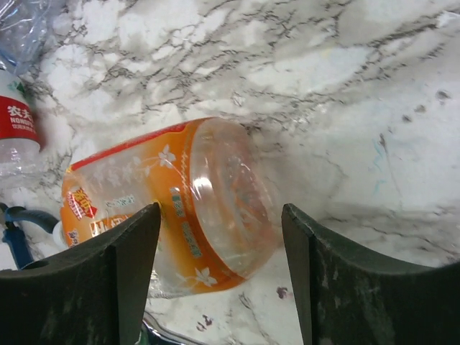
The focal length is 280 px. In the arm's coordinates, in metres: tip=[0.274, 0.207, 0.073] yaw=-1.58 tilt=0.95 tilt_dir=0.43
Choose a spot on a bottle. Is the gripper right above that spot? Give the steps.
Bottle: at (198, 167)
Where the gripper would land: (221, 211)
Error right in the picture: about -0.003 m
Error up in the picture: about 0.024 m
Picture right, in the arm's axes = (cos(yaw), sin(yaw)) = (cos(-1.58), sin(-1.58)) = (-0.009, -1.000)
Picture up, in the arm's axes = (-sin(yaw), cos(yaw)) = (1.000, -0.009)
Move = error right * picture right + error up * picture up = -0.003 * (-0.009, -1.000) + 0.024 * (1.000, -0.009) = (0.024, 0.003) m
New position = tip + move = (0.274, 0.207) + (0.024, 0.003) = (0.298, 0.210) m
Length of the move = sqrt(0.024^2 + 0.003^2) = 0.024 m
Lined up (within 0.02 m)? 0.024 >= 0.02, so no
